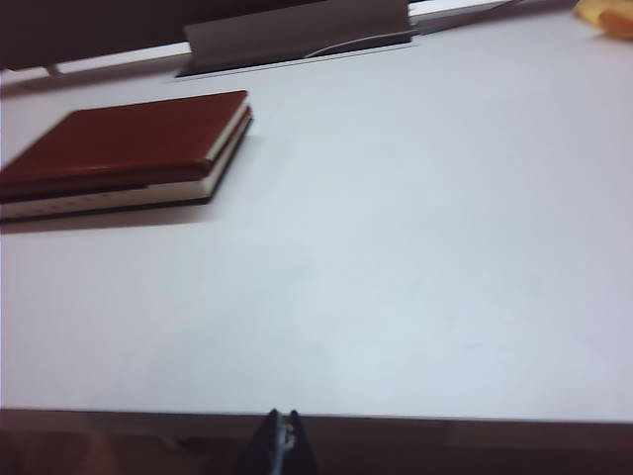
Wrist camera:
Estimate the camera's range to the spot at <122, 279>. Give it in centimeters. It's about 33.8 cm away.
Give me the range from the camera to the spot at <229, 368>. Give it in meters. Maybe 0.257 m.
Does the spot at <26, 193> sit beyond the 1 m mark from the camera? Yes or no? No.
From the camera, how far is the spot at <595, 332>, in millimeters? About 234 mm.
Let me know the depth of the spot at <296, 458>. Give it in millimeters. Close to 86 mm.
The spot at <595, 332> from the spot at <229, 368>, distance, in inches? 7.8 in
